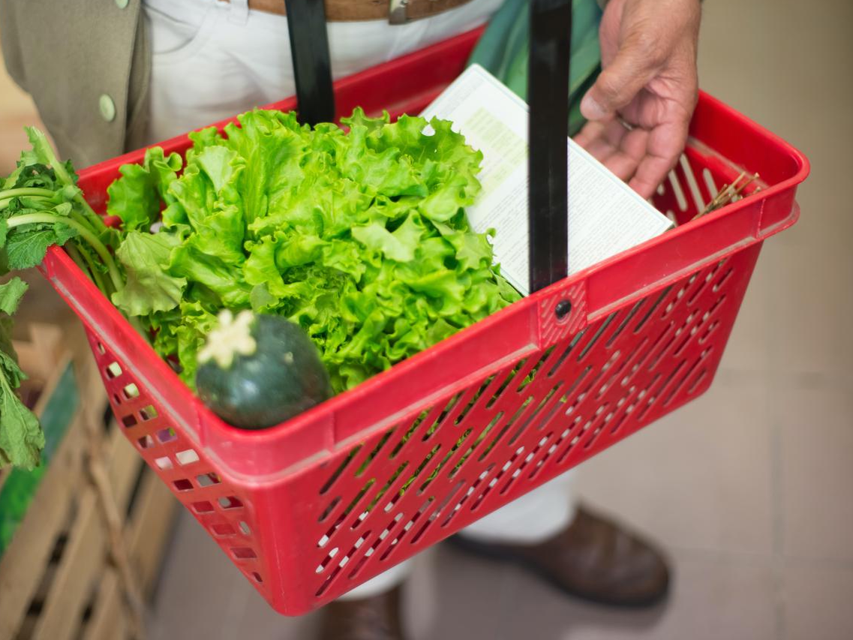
- What distance separates the brown leather shoe at x=588, y=562 from the camera?
- 173.5 centimetres
- Could you tell me how far apart the green zucchini at x=260, y=370 and the green lettuce at x=310, y=237 really are?
- 12.7 centimetres
- How far back from the lens is the basket rim at x=365, y=393?
- 90.1 centimetres
